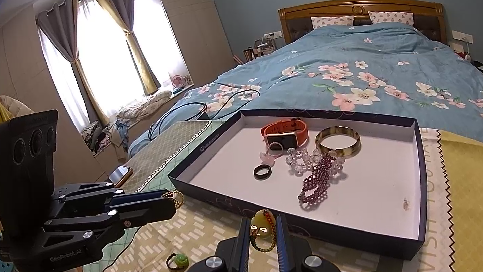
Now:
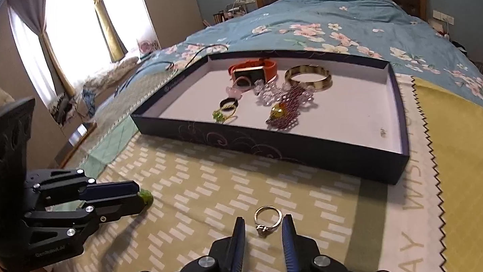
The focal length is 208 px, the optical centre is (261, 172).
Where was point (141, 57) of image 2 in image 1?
[174, 91]
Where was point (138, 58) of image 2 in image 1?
[171, 93]
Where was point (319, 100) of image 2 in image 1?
[348, 169]
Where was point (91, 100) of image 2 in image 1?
[125, 131]
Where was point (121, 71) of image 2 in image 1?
[154, 104]
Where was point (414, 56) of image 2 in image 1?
[439, 89]
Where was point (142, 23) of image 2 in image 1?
[173, 57]
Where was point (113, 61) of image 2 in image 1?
[146, 93]
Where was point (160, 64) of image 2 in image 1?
[194, 105]
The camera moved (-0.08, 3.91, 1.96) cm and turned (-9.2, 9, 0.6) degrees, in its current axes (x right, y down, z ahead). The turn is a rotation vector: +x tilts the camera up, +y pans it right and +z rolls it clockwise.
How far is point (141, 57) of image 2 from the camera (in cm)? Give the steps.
Same point in image 1: (174, 91)
Lens distortion: too large to triangulate
Depth ≈ 187.9 cm
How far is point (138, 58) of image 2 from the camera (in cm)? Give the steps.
Same point in image 1: (171, 93)
Lens distortion: too large to triangulate
Depth ≈ 179.3 cm
